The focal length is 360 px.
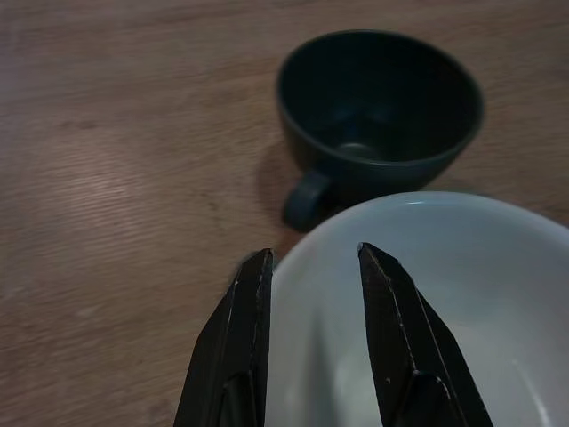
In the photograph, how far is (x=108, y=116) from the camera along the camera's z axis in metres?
0.259

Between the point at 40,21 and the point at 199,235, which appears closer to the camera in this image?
the point at 199,235

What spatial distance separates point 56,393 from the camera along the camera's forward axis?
16.3 cm

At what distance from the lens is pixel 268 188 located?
8.97 inches

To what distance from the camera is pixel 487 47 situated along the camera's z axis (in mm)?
303

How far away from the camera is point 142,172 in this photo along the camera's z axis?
23.3 centimetres

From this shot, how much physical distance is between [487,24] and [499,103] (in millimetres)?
106

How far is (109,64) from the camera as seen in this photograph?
0.953ft

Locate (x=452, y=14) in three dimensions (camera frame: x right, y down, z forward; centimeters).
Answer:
(14.8, -17.8, 32.8)

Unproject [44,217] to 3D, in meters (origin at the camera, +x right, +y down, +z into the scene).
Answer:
(-0.144, 0.004, 0.211)

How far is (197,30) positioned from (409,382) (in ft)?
1.083

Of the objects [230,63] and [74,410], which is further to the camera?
[230,63]

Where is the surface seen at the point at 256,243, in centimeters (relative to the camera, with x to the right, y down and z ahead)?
(-1.9, 1.8, 20.6)

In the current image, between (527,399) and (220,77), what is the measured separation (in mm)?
272

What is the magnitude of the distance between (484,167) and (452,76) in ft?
0.233

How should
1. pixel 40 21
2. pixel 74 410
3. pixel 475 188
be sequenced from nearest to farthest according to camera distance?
1. pixel 74 410
2. pixel 475 188
3. pixel 40 21

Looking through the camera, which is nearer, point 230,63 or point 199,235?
point 199,235

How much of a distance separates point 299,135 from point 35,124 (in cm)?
20.3

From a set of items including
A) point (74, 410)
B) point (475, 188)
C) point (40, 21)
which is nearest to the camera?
point (74, 410)

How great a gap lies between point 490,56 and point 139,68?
0.285m

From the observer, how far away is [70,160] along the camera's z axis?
0.236 metres

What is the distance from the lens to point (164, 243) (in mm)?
205

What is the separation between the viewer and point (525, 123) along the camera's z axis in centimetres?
25.3
